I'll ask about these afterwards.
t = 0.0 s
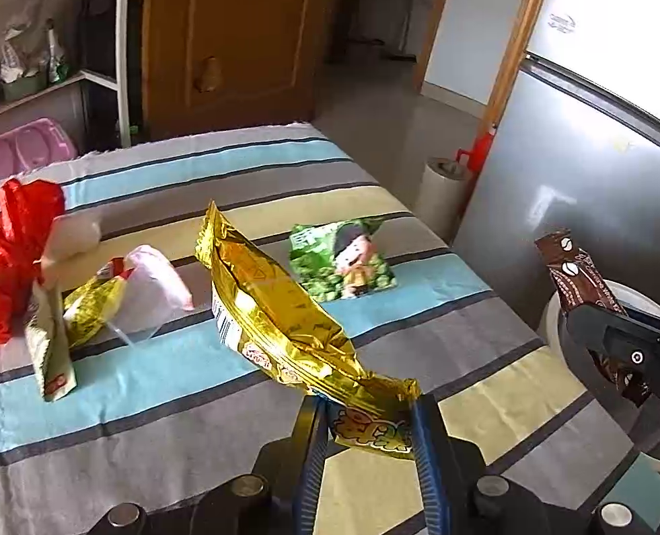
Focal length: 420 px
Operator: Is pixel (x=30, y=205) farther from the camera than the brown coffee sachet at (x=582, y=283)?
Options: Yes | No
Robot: Yes
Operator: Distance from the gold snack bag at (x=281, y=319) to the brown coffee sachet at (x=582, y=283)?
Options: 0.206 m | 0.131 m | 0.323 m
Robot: 0.131 m
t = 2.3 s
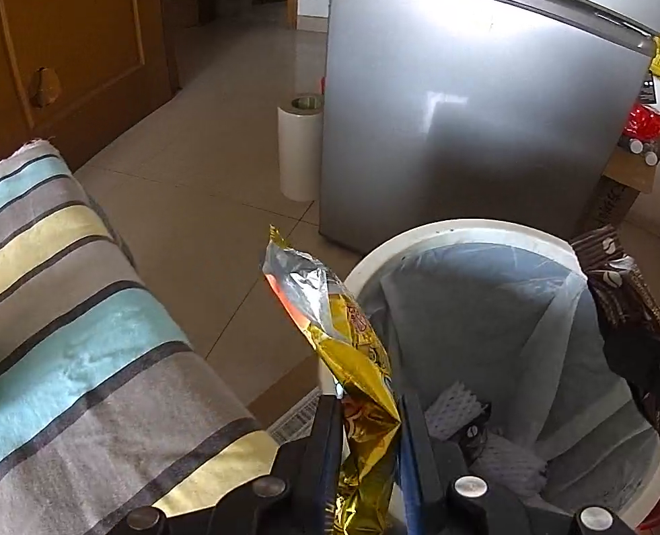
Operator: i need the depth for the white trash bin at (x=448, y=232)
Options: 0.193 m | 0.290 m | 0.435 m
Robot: 0.290 m
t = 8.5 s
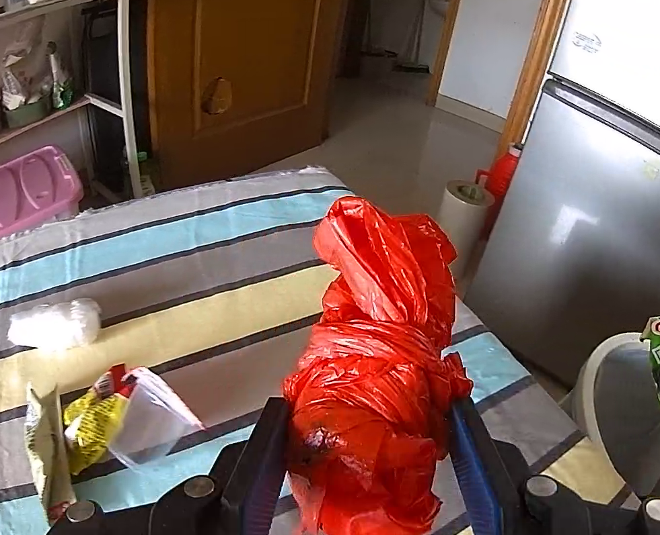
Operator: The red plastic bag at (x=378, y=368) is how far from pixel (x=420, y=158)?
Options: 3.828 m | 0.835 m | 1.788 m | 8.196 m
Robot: 1.788 m
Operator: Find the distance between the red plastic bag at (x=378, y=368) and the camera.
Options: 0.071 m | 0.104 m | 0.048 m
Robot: 0.104 m
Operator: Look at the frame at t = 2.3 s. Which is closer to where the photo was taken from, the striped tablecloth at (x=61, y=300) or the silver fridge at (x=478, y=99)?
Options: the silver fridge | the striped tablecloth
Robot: the striped tablecloth
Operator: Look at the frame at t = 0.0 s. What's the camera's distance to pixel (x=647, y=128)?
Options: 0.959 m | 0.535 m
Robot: 0.535 m
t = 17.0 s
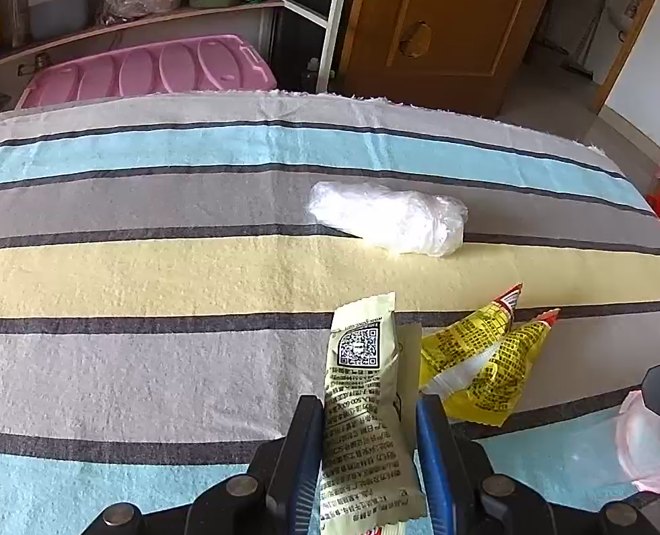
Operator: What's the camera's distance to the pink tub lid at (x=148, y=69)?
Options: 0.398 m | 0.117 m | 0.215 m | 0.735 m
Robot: 0.735 m
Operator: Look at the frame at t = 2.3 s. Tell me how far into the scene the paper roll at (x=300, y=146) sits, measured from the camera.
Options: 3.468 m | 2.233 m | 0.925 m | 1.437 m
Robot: 0.925 m
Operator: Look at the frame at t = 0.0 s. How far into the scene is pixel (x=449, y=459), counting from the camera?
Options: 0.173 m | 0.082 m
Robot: 0.082 m
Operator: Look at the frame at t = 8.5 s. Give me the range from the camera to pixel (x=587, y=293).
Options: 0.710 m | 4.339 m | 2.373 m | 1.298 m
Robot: 0.710 m
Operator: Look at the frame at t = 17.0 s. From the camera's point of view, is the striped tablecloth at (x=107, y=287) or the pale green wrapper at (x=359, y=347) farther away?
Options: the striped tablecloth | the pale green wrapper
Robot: the striped tablecloth
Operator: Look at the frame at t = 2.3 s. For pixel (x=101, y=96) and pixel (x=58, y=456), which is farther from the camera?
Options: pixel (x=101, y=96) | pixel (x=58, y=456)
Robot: pixel (x=101, y=96)
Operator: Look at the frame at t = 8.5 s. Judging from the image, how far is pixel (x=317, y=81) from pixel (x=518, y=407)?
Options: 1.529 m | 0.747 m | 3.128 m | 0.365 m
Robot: 1.529 m
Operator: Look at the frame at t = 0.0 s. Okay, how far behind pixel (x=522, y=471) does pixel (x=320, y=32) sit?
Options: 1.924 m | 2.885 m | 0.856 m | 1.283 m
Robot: 1.283 m
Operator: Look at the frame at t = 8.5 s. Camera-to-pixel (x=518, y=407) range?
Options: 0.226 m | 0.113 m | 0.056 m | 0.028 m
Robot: 0.226 m
